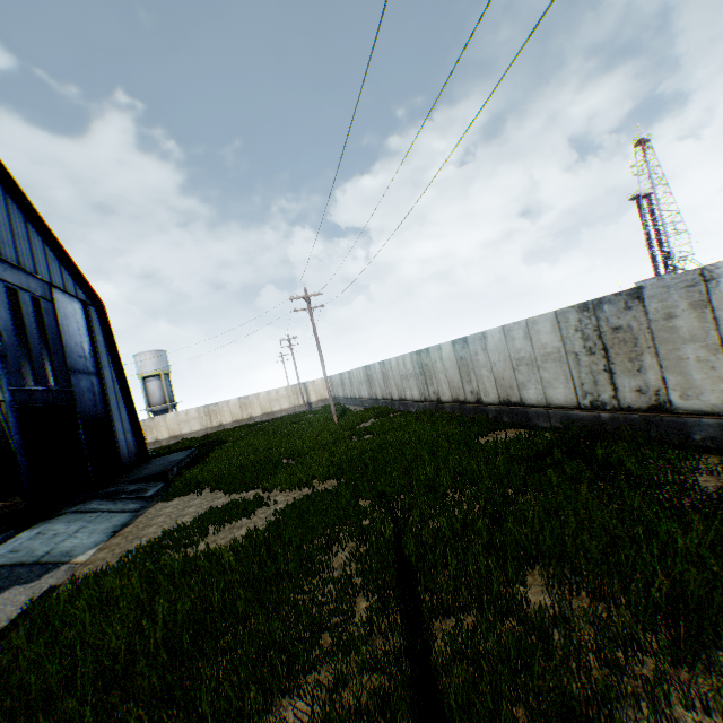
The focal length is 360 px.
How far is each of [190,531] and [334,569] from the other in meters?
5.43

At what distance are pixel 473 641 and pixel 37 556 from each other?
12.2m

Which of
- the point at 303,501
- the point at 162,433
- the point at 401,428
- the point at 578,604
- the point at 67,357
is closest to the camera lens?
the point at 578,604

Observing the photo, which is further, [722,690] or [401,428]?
[401,428]

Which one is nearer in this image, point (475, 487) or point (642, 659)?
point (642, 659)

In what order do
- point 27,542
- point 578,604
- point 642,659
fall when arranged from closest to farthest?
point 642,659, point 578,604, point 27,542

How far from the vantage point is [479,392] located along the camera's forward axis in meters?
15.1

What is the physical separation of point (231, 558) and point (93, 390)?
1847 centimetres

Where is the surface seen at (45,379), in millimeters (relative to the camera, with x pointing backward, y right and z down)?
(-15781, -13784, 764)

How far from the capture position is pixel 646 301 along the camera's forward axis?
8.06m

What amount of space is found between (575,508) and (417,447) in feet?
21.5

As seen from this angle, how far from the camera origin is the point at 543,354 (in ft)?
37.0

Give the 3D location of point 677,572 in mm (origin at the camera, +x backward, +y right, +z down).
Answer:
(-4086, 3569, 2381)

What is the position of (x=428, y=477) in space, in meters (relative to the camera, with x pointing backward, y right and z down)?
(-9.37, 1.74, 3.00)

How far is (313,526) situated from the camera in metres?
8.14

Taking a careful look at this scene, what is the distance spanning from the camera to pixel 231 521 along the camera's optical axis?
10.1 meters

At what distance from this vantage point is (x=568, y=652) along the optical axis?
3588 mm

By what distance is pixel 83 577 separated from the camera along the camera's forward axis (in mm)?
8406

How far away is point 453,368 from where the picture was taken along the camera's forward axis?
1675 centimetres

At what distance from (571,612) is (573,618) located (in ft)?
0.21

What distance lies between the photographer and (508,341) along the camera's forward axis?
41.7ft

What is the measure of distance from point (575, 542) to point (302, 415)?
3635 cm

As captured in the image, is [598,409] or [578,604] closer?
[578,604]
